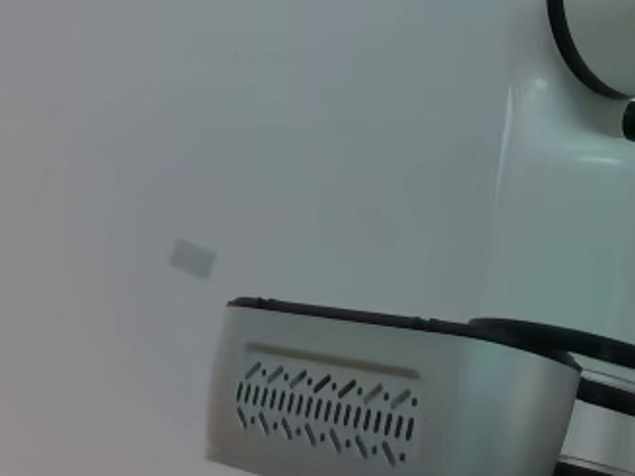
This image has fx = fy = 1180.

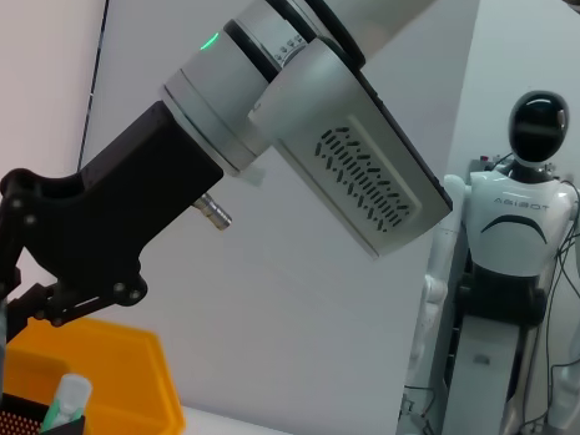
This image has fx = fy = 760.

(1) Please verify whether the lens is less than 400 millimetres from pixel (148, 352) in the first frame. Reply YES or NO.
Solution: NO.
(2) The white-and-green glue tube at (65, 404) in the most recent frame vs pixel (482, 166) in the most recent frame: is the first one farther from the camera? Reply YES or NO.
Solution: NO.
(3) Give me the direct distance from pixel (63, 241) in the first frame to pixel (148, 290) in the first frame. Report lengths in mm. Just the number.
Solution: 71
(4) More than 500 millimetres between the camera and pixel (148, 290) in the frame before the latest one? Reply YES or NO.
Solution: YES.
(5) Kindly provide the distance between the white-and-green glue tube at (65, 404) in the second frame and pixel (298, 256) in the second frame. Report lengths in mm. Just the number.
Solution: 480
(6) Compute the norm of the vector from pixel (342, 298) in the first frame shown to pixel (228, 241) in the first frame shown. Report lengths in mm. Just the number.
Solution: 89
